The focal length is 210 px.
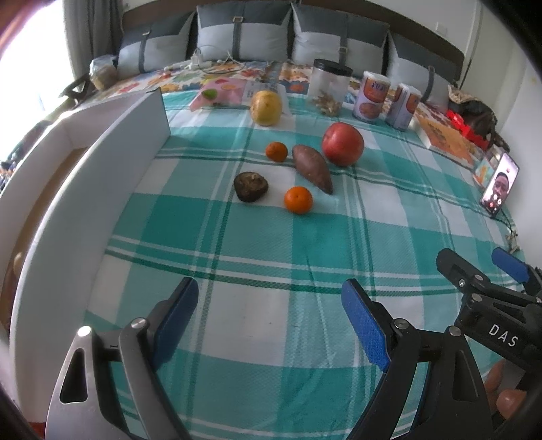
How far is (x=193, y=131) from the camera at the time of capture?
34.0cm

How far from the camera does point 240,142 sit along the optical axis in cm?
32.3

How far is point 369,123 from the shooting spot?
0.403 m

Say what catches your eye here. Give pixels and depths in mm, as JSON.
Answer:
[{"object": "dark brown fruit", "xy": [251, 186], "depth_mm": 242}, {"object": "sweet potato", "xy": [312, 168], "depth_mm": 261}, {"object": "white open box", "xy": [102, 162], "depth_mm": 186}, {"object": "yellow fruit", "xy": [266, 107], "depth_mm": 316}, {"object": "big red fruit", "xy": [342, 144], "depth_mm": 263}]

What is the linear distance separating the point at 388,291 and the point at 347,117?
0.386m

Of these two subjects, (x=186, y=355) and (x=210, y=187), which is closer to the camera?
(x=186, y=355)

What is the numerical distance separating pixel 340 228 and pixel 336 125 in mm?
152

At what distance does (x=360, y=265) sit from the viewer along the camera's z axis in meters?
0.214

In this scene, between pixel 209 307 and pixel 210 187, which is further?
pixel 210 187

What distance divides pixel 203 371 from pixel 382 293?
0.199m

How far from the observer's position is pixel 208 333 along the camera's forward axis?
169mm

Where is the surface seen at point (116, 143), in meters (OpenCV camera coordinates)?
(-0.195, -0.103, 0.201)

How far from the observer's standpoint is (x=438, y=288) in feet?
0.646

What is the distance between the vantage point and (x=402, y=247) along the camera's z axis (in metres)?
0.230

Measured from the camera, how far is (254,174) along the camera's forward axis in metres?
0.244

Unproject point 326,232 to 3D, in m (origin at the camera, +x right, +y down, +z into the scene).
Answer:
(0.068, 0.010, 0.236)

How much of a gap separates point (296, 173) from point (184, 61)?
1227mm

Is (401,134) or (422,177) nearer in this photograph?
(422,177)
